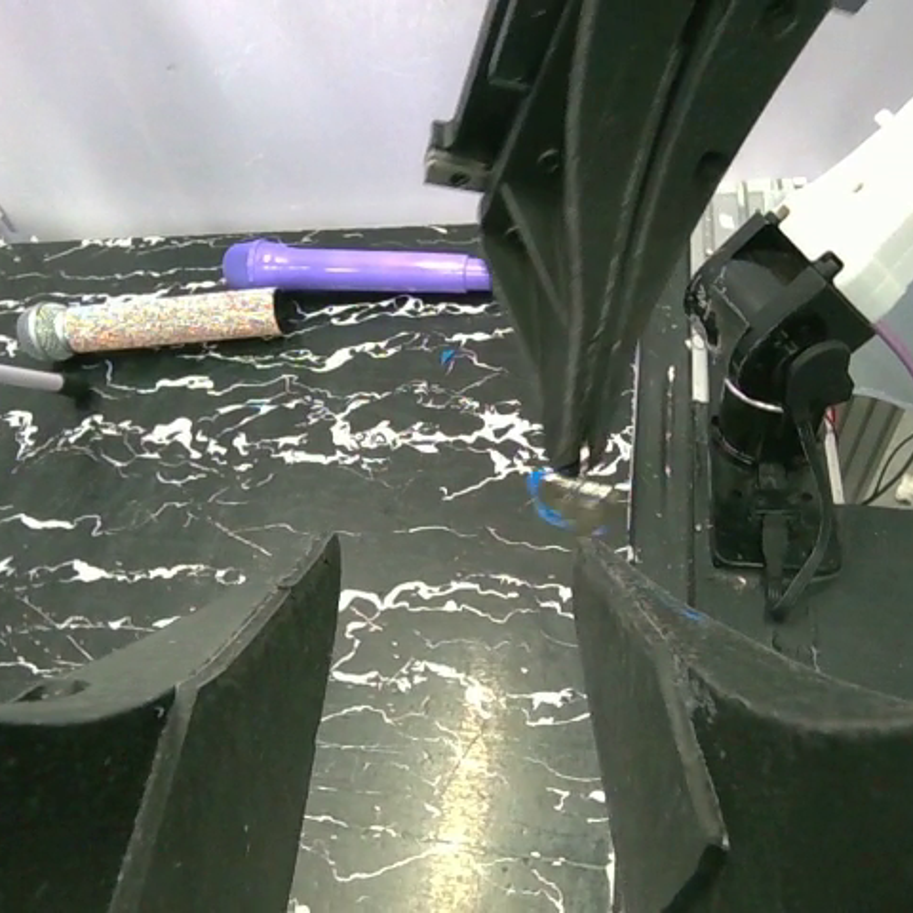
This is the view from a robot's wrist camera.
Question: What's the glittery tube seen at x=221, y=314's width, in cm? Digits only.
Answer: 3.9

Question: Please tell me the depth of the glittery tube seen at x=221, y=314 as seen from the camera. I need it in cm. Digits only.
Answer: 60.9

